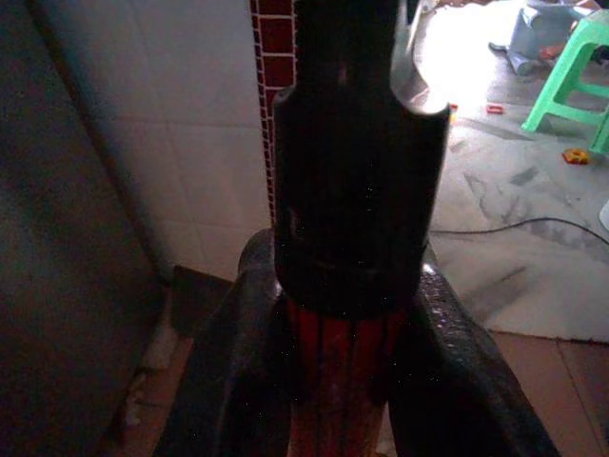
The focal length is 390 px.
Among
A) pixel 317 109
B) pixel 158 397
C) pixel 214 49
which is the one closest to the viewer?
pixel 317 109

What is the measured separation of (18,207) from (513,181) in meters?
1.376

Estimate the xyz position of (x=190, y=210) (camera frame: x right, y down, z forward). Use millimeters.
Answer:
(-244, -34, 824)

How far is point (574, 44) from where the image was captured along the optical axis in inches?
53.54

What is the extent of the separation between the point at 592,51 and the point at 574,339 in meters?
1.144

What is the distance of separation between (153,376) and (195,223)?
13.81 inches

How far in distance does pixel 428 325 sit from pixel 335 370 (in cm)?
1.8

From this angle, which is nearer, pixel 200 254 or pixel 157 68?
pixel 157 68

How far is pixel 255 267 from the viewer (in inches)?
2.91

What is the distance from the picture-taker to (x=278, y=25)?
0.535 meters

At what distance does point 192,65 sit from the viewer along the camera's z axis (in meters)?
0.600

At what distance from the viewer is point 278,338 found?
0.201ft

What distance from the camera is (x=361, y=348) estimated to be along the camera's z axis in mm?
63

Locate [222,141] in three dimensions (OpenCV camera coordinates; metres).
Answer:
(-0.147, -0.151, 0.685)

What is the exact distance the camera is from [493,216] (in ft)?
3.954

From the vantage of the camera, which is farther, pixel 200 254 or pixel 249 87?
pixel 200 254

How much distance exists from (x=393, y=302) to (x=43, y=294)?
2.097 ft

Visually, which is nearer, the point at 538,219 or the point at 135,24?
the point at 135,24

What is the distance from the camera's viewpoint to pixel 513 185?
1.320m

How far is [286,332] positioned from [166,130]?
705 mm

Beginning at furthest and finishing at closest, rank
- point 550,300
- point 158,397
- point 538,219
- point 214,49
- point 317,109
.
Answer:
point 538,219
point 550,300
point 158,397
point 214,49
point 317,109

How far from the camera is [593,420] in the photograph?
2.546 feet

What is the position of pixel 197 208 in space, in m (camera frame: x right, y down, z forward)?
(-0.227, -0.040, 0.813)
